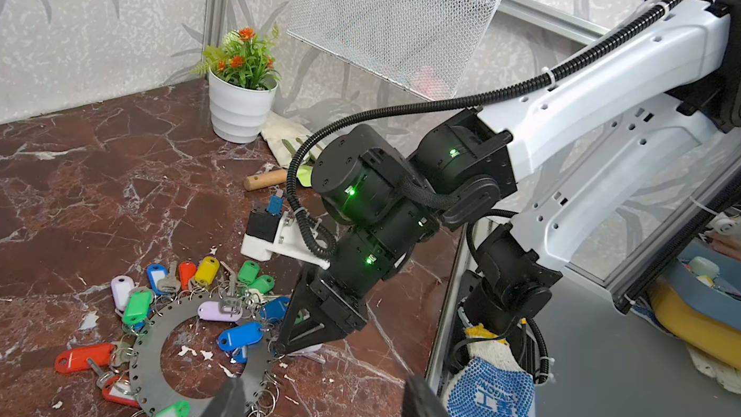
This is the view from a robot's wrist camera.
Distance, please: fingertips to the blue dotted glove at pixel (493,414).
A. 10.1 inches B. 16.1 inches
B
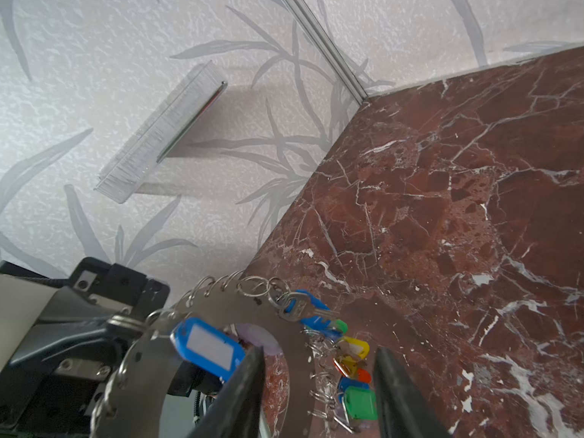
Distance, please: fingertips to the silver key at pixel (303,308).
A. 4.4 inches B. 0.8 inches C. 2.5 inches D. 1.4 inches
C
